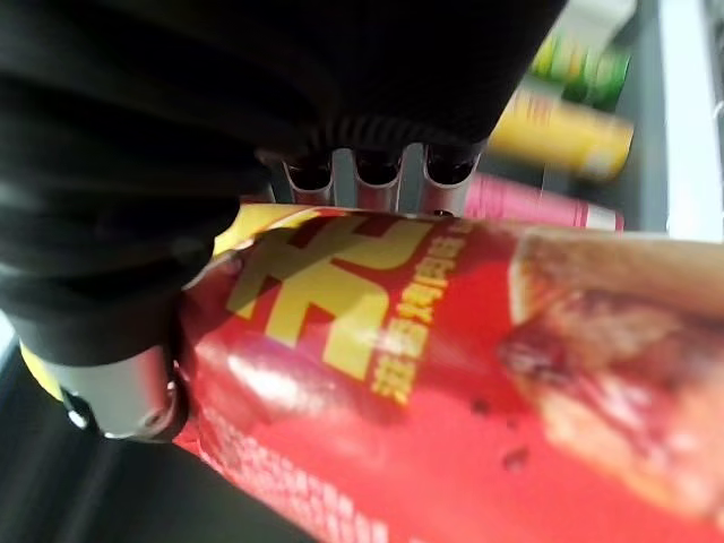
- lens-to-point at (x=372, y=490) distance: 2.6 in
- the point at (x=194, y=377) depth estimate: 3.4 in
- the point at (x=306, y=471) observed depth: 2.9 in
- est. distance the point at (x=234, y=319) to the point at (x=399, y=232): 1.7 in
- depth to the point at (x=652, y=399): 2.0 in
